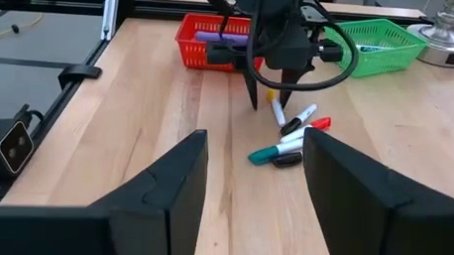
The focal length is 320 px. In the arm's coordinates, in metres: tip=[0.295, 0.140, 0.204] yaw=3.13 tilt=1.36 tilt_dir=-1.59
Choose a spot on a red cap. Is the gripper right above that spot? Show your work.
Red cap: pixel (324, 120)
Spot straight below the gripper: below the picture
Error right in the picture ≈ 0.132 m
Error up in the picture ≈ 0.260 m
Picture right, in the arm's axes = (cos(yaw), sin(yaw)) = (cos(3.13), sin(3.13)) = (-1.000, 0.012)
Picture up, in the arm's axes = (-sin(yaw), cos(yaw)) = (-0.012, -1.000)
Move = error right × picture right + error up × picture up = 0.132 × (-1.000, 0.012) + 0.260 × (-0.012, -1.000) = (-0.135, -0.258) m
Goal = tip + move = (0.295, 0.140) + (-0.135, -0.258) = (0.160, -0.118) m
Length of the move = √((-0.135)² + (-0.258)²) = 0.291 m
Lined up (within 0.02 m)? 0.291 ≥ 0.02, so no
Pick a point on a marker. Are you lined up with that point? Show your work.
Marker: pixel (289, 128)
Spot straight below the gripper: below the picture
Error right in the picture ≈ 0.081 m
Error up in the picture ≈ 0.243 m
Picture right, in the arm's axes = (cos(yaw), sin(yaw)) = (cos(3.13), sin(3.13)) = (-1.000, 0.012)
Picture up, in the arm's axes = (-sin(yaw), cos(yaw)) = (-0.012, -1.000)
Move = error right × picture right + error up × picture up = 0.081 × (-1.000, 0.012) + 0.243 × (-0.012, -1.000) = (-0.084, -0.242) m
Goal = tip + move = (0.295, 0.140) + (-0.084, -0.242) = (0.211, -0.102) m
Length of the move = √((-0.084)² + (-0.242)²) = 0.256 m
Lined up (within 0.02 m)? 0.256 ≥ 0.02, so no
